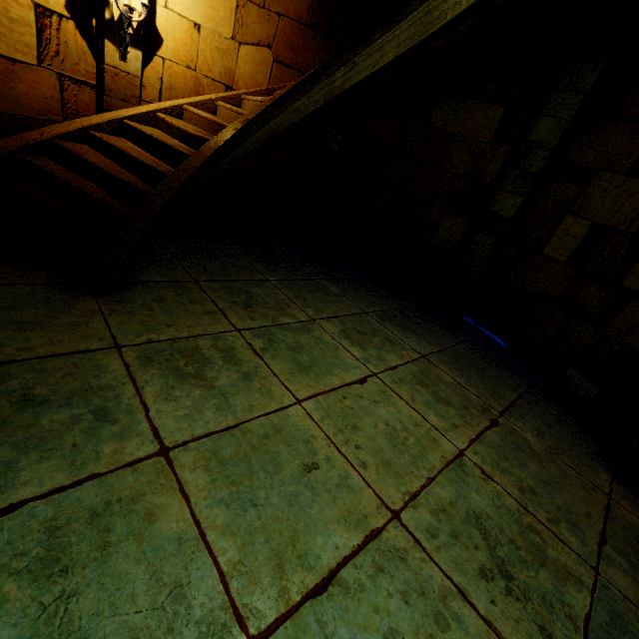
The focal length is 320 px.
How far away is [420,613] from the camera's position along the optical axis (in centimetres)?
173

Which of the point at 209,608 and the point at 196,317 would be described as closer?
the point at 209,608

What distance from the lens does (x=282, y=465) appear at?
7.28 ft

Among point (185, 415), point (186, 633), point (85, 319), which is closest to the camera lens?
point (186, 633)

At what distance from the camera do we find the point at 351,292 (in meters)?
5.58

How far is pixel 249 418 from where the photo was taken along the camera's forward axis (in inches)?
97.4

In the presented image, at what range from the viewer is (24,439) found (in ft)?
5.98

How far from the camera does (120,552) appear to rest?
5.03 feet

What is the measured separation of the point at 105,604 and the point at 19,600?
0.32 metres

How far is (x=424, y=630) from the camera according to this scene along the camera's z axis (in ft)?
5.47

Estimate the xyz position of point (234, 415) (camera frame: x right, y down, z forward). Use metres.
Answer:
(-0.65, 0.74, 2.45)

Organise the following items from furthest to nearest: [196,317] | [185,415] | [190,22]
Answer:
1. [190,22]
2. [196,317]
3. [185,415]

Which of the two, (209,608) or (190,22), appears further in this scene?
(190,22)

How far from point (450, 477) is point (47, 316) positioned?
12.0 feet

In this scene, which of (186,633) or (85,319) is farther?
(85,319)

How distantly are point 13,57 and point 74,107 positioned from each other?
723 mm

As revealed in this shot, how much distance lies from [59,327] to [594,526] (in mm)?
4771

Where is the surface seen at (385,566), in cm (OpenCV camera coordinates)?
(39, 145, 188)

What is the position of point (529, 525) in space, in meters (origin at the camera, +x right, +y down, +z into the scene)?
(1.63, 1.60, 2.48)

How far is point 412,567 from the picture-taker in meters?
1.92

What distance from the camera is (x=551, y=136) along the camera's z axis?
16.1 ft

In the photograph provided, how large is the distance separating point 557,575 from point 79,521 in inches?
118

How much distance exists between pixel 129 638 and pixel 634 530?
3.89 metres
